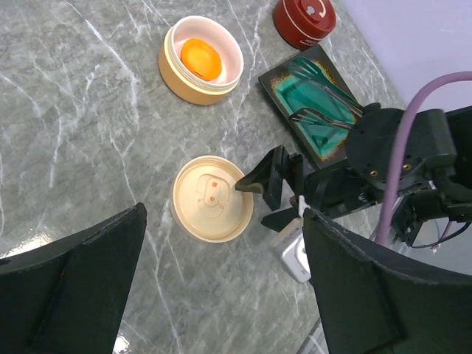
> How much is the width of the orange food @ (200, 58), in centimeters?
Approximately 6.1 cm.
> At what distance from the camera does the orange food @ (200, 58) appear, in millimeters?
Close to 403 mm.
